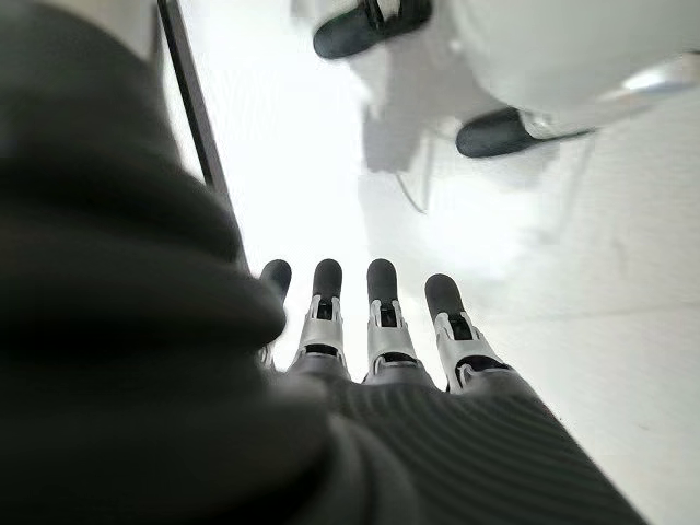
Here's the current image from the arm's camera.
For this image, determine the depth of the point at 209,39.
0.601 meters
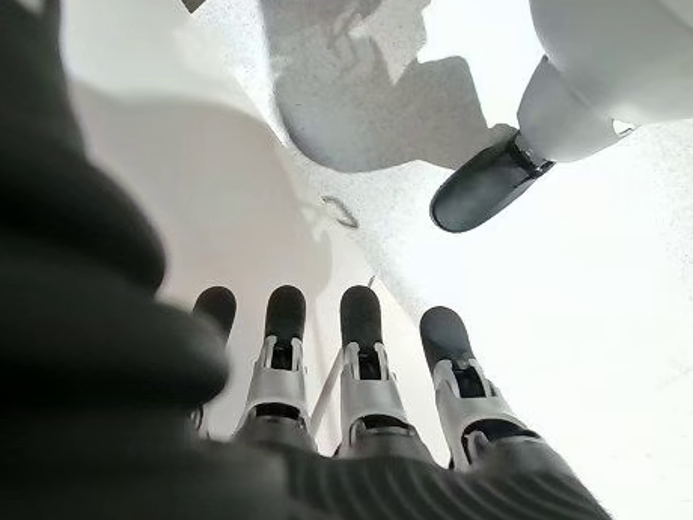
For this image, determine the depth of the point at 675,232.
0.567 meters
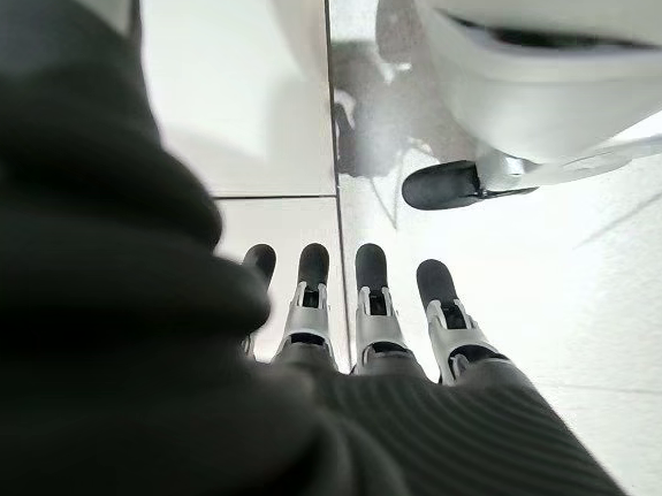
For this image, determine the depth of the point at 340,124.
0.576 meters
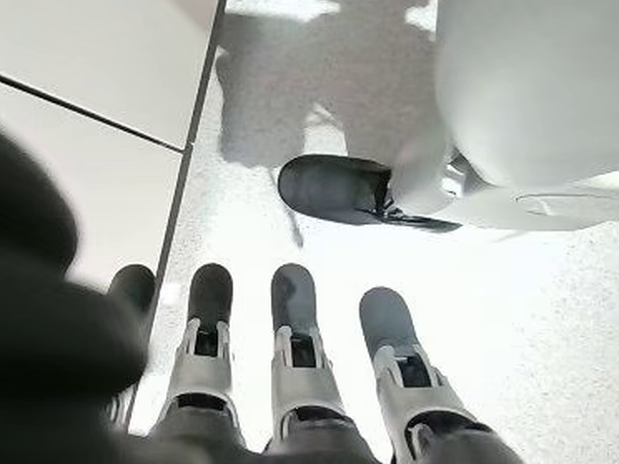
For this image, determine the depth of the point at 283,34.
0.549 meters
